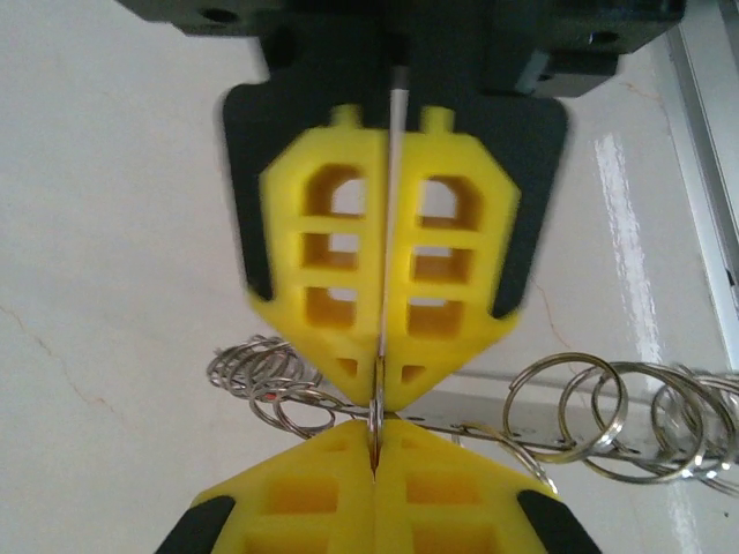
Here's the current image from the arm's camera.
What distance separates the spot at x=92, y=335 from the camera?
Approx. 0.290 m.
From this vantage point, how far off is the spot at x=377, y=387?
Approx. 0.092 m.
depth of the spot at x=152, y=410
Approx. 0.272 m.
The spot at x=243, y=420: more than 0.4 m from the lens or not? (Y/N)
N.
